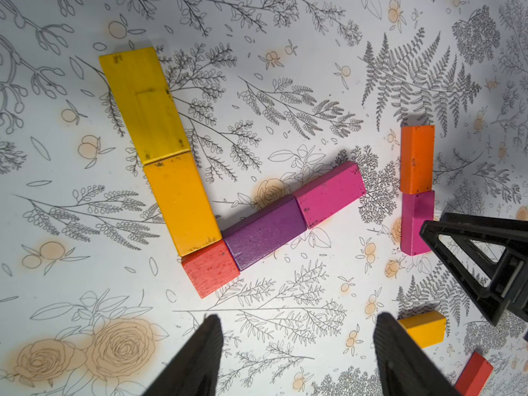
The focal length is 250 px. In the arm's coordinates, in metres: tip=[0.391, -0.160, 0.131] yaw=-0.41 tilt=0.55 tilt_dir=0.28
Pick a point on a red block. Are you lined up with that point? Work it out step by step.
Red block: pixel (210, 270)
Where the gripper would land: (237, 238)
Offset right in the image ≈ -0.020 m
Offset up in the image ≈ -0.019 m
Image right, in the arm's axes = (cos(yaw), sin(yaw)) = (cos(-0.41), sin(-0.41)) = (0.917, -0.399)
Image up, in the arm's axes = (-sin(yaw), cos(yaw)) = (0.399, 0.917)
Move = offset right × image right + offset up × image up = -0.020 × (0.917, -0.399) + (-0.019) × (0.399, 0.917) = (-0.026, -0.009) m
Goal = tip + move = (0.391, -0.160) + (-0.026, -0.009) = (0.365, -0.169) m
Distance to move = √((-0.026)² + (-0.009)²) = 0.028 m
Lined up (within 0.02 m)? 0.028 ≥ 0.02, so no
